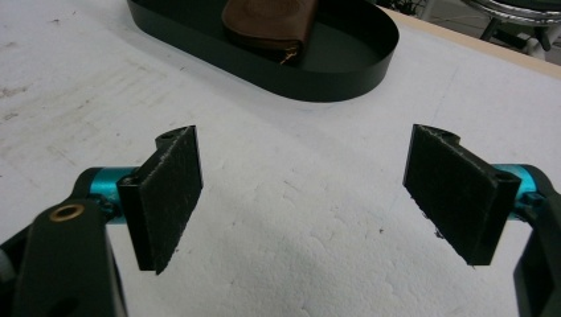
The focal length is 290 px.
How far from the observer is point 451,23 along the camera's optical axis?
1716 millimetres

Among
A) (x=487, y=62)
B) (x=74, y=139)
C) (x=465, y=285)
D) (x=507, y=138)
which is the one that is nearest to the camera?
(x=465, y=285)

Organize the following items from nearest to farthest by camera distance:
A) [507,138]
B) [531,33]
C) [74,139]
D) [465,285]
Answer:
[465,285] → [74,139] → [507,138] → [531,33]

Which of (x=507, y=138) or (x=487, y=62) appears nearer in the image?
(x=507, y=138)

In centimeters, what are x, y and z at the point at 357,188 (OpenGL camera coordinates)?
(5.1, -2.0, -18.7)

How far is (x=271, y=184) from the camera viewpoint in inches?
7.31

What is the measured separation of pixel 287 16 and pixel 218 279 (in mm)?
231

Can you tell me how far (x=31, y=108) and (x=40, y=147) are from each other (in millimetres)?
45

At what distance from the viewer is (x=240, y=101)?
9.22 inches

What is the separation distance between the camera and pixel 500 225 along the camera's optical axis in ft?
0.25

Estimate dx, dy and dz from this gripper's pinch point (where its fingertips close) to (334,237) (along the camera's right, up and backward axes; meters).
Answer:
(0.022, -0.039, -0.053)

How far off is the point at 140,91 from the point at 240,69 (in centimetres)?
8.4

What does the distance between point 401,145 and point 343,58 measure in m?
0.11

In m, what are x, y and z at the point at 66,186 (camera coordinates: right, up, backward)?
(-0.132, -0.018, -0.176)

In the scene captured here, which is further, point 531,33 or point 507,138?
point 531,33

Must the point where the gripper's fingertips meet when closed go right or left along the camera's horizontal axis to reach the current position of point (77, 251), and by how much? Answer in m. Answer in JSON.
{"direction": "left", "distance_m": 0.048}

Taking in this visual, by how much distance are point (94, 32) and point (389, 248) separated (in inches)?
13.07

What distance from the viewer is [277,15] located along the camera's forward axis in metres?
0.27

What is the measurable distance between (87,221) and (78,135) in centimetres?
17.5

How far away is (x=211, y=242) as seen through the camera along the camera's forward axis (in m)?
0.16

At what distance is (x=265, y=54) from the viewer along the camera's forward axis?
264 millimetres

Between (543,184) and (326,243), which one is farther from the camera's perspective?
(326,243)

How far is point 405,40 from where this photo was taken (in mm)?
313

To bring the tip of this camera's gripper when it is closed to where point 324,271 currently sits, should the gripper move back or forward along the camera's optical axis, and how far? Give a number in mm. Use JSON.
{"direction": "forward", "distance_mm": 41}

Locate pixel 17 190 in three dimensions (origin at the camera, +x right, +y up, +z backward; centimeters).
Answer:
(-15.9, -2.0, -17.3)

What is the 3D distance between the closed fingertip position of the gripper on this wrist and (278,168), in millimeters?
82

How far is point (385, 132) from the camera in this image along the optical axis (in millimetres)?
221
